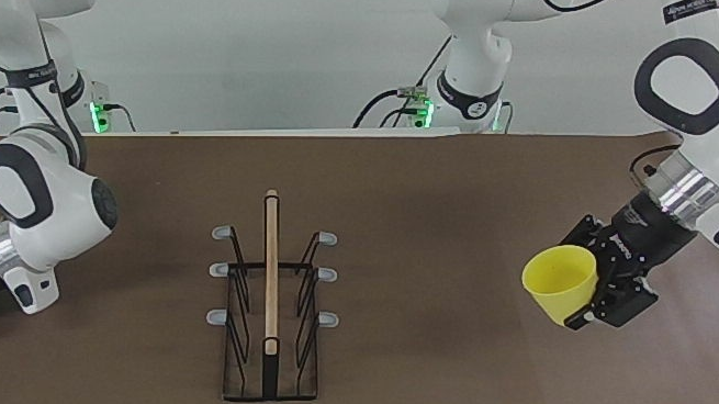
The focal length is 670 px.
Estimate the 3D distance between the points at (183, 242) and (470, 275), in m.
0.46
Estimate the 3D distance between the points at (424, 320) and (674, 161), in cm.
41.2
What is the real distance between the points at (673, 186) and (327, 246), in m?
0.51
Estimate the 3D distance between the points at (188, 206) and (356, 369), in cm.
40.1
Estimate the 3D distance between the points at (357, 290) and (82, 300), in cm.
42.4
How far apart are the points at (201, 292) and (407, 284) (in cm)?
32.4
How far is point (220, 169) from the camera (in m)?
1.20
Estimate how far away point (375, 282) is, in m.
1.06
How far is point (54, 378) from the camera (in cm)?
95.5
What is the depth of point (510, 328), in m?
1.01
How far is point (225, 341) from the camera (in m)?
0.99
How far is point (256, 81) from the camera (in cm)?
193.3
